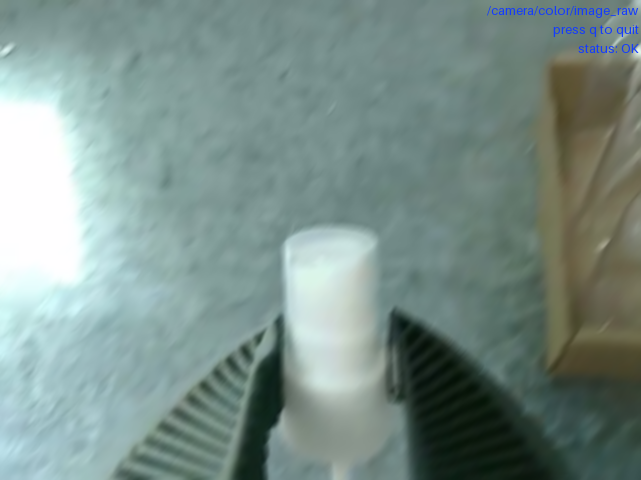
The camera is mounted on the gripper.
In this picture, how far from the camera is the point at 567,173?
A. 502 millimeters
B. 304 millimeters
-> B
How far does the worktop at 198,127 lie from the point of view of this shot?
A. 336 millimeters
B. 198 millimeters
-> A
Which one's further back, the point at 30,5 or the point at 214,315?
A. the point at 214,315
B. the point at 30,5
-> B
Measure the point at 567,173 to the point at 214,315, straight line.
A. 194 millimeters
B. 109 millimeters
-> A
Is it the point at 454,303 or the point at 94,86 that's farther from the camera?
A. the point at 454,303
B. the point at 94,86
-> B
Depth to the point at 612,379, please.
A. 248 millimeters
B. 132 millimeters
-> A
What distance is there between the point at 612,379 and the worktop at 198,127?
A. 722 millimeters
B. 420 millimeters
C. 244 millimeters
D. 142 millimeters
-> C
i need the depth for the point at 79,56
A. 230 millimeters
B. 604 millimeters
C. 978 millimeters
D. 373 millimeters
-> D
